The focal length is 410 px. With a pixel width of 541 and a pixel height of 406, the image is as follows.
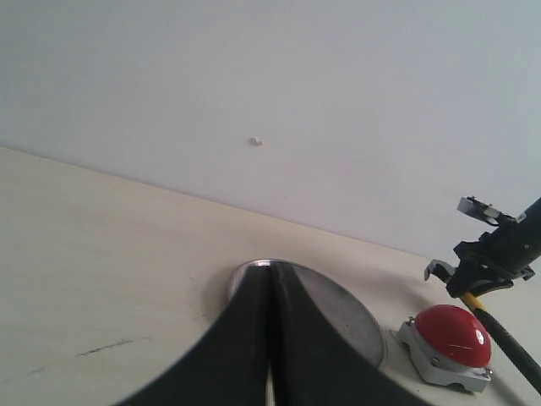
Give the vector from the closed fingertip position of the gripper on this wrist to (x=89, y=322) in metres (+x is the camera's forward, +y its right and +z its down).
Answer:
(0.265, -0.166, 0.095)

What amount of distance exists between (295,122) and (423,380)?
0.404 metres

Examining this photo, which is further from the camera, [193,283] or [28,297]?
[193,283]

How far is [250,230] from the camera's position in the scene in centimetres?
67.3

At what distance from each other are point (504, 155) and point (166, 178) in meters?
0.610

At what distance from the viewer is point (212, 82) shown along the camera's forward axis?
2.065 feet

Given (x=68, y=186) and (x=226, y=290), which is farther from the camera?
(x=68, y=186)

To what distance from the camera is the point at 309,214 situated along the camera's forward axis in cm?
76.2

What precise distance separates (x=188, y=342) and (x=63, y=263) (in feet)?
0.525

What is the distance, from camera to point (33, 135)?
0.622m

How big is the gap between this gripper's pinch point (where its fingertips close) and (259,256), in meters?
0.491

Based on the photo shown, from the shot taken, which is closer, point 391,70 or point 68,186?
point 68,186

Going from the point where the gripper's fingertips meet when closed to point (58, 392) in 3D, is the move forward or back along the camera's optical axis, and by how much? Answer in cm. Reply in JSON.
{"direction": "forward", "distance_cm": 19.5}

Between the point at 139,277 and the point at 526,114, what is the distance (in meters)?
0.698

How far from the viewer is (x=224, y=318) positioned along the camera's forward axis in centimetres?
8.6

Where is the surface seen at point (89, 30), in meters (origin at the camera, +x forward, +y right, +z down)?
(0.573, -0.245, -0.210)

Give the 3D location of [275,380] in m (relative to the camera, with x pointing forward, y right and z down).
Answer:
(0.088, 0.002, 0.041)

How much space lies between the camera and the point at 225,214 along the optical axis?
689 mm

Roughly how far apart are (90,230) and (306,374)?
0.502 m

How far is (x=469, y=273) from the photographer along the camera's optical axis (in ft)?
1.910

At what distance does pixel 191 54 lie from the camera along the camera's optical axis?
23.92 inches

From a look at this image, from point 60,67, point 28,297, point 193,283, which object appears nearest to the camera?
point 28,297

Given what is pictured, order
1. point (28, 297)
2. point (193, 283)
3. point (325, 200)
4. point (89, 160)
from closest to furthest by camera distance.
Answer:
point (28, 297) < point (193, 283) < point (89, 160) < point (325, 200)

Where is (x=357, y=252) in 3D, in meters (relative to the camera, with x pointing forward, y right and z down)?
(0.751, 0.161, 0.122)

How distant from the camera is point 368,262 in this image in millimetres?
728

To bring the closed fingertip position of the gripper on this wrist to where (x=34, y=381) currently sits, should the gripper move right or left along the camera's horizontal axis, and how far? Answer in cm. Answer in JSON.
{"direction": "left", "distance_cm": 17.8}

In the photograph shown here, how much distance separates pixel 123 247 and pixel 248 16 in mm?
360
